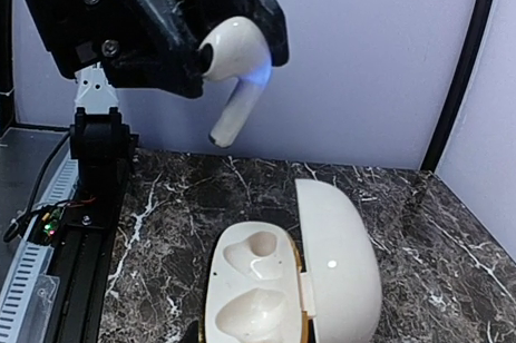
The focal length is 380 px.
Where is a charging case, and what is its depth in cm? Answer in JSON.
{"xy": [263, 302], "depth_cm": 7.8}
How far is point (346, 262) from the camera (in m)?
0.07
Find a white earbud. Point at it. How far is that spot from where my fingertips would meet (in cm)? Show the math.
Where the fingertips would meet: pixel (250, 335), depth ≈ 9.4 cm
White earbud: pixel (235, 49), depth ≈ 8.2 cm
Forward = object depth - fingertip depth = 8.2 - 9.4 = -1.2 cm
Right of the fingertips ≈ -0.3 cm
Down from the fingertips ≈ -7.2 cm
Distance = √(forward² + right² + down²) = √((-1.2)² + (-0.3)² + (-7.2)²) = 7.3 cm
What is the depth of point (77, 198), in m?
0.54
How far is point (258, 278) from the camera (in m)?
0.08
